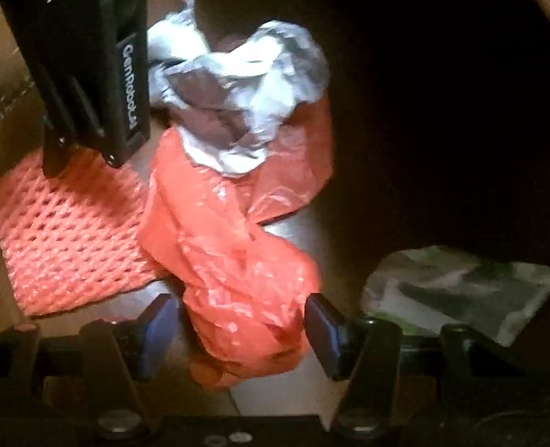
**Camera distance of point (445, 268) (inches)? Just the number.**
9.7

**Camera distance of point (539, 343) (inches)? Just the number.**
11.3

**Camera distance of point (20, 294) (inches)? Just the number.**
8.0

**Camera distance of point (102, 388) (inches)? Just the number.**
2.5

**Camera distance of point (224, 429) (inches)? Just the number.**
2.2

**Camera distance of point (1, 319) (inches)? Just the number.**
7.8

